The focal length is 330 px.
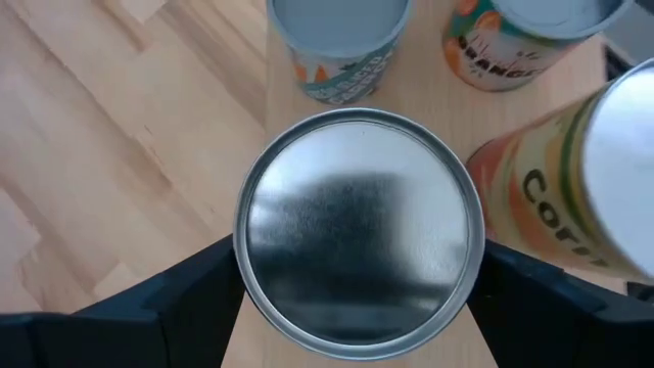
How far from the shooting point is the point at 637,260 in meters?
0.09

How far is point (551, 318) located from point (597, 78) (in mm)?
185

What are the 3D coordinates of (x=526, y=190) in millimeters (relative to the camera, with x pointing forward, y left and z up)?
(117, -71, -2)

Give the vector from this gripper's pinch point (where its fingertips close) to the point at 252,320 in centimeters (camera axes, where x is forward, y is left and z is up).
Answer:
(22.2, 8.2, -11.6)

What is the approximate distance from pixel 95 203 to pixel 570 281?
1.337ft

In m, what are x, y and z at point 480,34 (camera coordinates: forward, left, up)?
(0.159, -0.075, 0.072)

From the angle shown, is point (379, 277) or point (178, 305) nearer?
point (178, 305)

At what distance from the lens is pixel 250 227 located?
0.09m

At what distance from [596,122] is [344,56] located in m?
0.09

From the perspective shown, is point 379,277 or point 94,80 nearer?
point 379,277

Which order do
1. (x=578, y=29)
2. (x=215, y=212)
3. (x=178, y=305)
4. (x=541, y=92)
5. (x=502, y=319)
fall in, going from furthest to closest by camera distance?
1. (x=215, y=212)
2. (x=541, y=92)
3. (x=578, y=29)
4. (x=502, y=319)
5. (x=178, y=305)

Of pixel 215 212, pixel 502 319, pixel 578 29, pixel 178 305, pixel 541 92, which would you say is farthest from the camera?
pixel 215 212

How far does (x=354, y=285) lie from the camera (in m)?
0.09

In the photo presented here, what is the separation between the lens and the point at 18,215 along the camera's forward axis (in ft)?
1.16

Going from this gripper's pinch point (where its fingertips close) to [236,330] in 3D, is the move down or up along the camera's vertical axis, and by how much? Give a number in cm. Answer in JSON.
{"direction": "down", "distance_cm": 12.6}

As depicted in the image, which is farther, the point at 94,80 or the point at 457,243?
the point at 94,80

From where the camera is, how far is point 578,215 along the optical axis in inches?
3.71

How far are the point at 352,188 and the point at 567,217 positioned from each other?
66 millimetres

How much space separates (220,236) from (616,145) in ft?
1.05

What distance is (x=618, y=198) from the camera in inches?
3.43

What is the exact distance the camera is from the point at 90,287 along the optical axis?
34.2cm

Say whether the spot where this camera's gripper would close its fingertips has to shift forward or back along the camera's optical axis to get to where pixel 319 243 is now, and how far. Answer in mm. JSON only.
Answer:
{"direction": "back", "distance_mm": 19}

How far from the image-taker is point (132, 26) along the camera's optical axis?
1.220 ft

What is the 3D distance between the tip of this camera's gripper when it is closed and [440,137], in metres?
0.11

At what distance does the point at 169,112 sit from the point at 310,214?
32.4 centimetres

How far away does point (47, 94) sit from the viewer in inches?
14.50

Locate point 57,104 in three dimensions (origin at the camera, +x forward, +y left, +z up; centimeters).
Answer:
(36.6, 29.5, 9.0)
